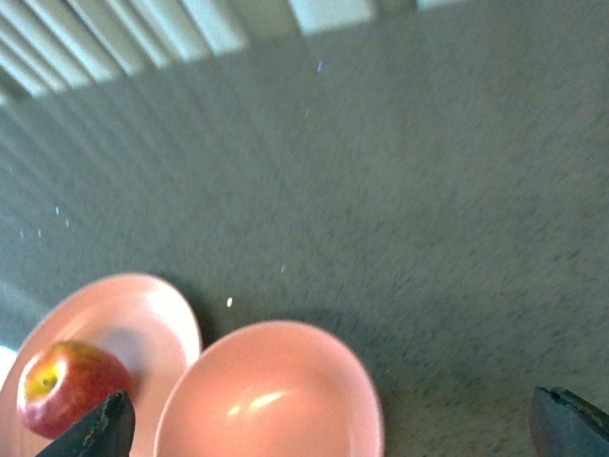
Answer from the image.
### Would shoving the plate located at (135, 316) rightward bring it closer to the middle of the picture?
yes

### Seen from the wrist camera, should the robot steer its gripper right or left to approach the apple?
left

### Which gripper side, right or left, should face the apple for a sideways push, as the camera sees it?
left

